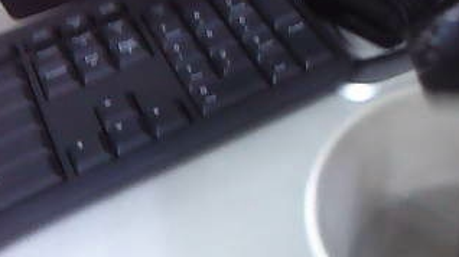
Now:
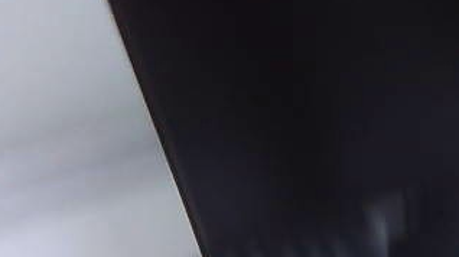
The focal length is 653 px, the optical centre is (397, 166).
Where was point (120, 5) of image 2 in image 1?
out of view
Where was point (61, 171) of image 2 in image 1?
out of view
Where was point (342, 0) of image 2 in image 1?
out of view
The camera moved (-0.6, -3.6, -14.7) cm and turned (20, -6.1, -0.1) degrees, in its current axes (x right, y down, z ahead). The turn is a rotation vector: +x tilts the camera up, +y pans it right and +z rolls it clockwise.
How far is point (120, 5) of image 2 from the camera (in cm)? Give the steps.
In image 1: out of view, so can't triangulate
Depth ≈ 35.3 cm
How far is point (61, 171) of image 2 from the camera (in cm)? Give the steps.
In image 1: out of view, so can't triangulate
Depth ≈ 58.1 cm
